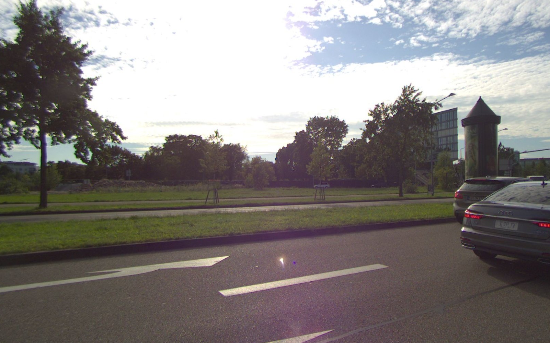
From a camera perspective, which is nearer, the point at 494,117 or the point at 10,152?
the point at 494,117

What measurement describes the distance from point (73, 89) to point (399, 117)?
90.7 feet

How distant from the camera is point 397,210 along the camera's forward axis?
12.2 metres

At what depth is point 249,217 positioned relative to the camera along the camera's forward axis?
986 centimetres

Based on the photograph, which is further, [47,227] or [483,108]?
[483,108]

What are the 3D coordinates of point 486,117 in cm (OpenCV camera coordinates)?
(1032, -252, 1651)

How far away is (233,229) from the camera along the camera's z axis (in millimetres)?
7926

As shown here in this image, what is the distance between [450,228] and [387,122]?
27.0 meters

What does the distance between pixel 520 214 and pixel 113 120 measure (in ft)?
64.9

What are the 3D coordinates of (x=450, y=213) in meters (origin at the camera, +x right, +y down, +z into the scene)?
(3.05, 0.70, 5.83)

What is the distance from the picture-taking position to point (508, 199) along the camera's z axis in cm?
488

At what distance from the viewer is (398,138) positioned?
116 ft

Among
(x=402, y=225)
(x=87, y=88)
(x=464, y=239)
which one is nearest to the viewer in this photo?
(x=464, y=239)

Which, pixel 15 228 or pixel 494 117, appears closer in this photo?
pixel 15 228

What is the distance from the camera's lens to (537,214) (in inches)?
184

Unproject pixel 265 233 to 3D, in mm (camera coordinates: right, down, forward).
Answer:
(-219, 1440, 8097)

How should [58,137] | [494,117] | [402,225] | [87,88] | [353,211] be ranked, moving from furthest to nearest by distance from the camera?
1. [58,137]
2. [87,88]
3. [494,117]
4. [353,211]
5. [402,225]

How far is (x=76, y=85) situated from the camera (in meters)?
18.2

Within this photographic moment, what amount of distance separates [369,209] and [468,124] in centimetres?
856

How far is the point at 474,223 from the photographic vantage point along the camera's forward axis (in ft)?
17.6

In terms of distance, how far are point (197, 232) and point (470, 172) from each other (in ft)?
48.9

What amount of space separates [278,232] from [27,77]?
52.5 feet

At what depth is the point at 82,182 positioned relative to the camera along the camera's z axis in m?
65.3
